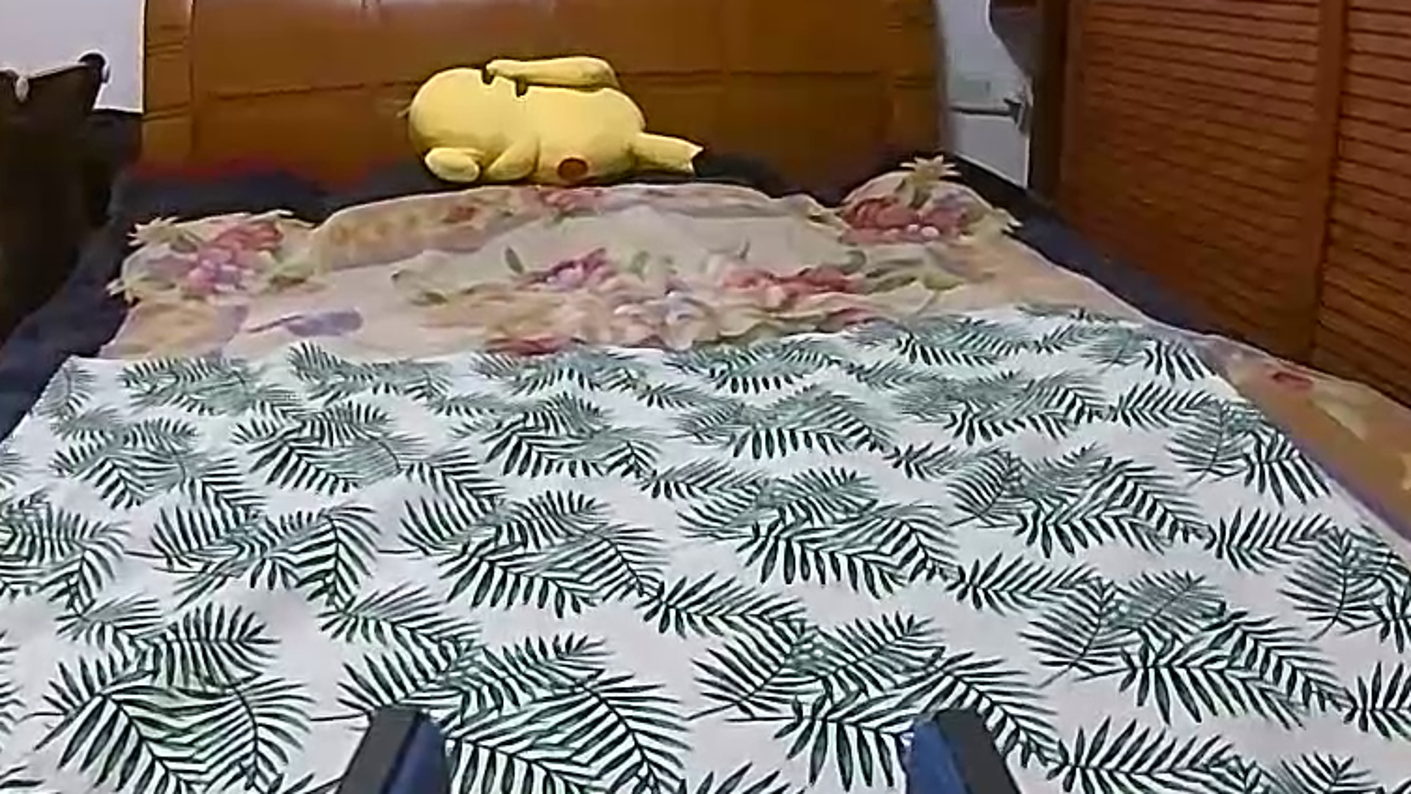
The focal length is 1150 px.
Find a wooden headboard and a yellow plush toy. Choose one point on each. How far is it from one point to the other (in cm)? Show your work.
Wooden headboard: pixel (781, 44), depth ≈ 202.7 cm
Yellow plush toy: pixel (530, 120), depth ≈ 179.2 cm
Gap across the image ≈ 47.6 cm
Depth gap = 202.7 - 179.2 = 23.5 cm
Distance = sqrt(gap across the image^2 + depth gap^2) = sqrt(47.6^2 + 23.5^2) = 53.1 cm
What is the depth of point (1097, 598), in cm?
72.5
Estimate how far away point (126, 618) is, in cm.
68.0
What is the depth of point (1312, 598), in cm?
70.3
